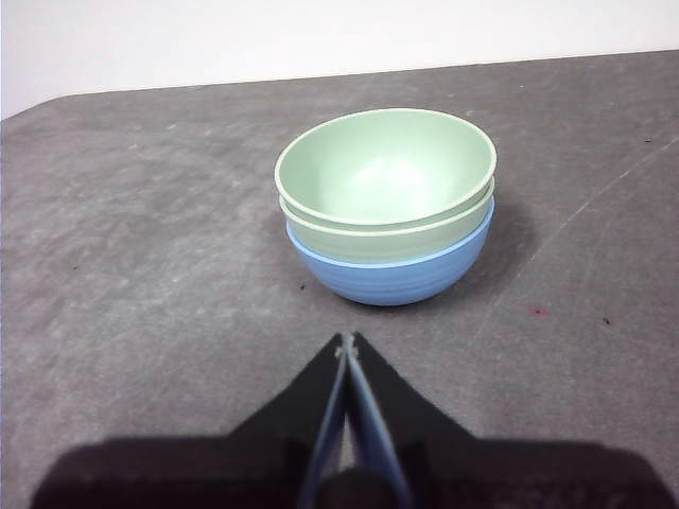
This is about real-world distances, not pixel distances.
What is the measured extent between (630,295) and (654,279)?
0.023 meters

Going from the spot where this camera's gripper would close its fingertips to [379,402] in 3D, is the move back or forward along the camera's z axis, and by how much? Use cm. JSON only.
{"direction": "back", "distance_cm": 4.2}

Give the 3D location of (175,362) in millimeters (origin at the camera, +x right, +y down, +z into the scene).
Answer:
(-109, 69, 304)

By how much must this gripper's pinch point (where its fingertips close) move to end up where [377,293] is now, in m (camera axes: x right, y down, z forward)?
(0.017, -0.002, 0.144)

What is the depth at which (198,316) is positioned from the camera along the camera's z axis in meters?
0.337

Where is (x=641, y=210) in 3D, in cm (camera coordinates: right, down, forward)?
(21.8, -3.2, 35.8)

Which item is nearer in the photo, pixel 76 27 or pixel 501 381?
pixel 501 381

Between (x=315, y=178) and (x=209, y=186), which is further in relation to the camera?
(x=209, y=186)

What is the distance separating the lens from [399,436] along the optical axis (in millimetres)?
79

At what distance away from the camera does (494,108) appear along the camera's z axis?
56.0 cm

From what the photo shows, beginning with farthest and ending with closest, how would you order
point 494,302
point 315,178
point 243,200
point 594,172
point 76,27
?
point 76,27, point 243,200, point 594,172, point 315,178, point 494,302

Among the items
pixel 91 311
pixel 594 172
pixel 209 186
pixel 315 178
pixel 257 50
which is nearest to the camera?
pixel 315 178

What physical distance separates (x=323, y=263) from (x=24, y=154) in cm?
63.5

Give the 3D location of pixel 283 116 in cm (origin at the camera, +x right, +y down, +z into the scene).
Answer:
(-8.8, -18.8, 65.5)

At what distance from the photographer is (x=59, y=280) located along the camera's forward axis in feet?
1.317

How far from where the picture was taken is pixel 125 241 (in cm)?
44.0

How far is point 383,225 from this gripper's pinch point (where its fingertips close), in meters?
0.120

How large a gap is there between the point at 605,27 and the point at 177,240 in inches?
23.87

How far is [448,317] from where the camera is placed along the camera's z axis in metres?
0.300

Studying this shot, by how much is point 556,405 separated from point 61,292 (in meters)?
0.369

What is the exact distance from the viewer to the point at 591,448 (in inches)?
2.28

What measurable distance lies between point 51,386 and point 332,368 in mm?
275

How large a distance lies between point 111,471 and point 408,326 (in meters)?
0.256

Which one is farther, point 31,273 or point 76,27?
point 76,27

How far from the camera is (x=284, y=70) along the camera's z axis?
789mm

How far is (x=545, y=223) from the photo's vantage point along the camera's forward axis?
1.192 ft

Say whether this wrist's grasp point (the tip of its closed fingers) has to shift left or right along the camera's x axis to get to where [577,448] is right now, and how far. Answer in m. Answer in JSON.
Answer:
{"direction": "right", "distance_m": 0.028}
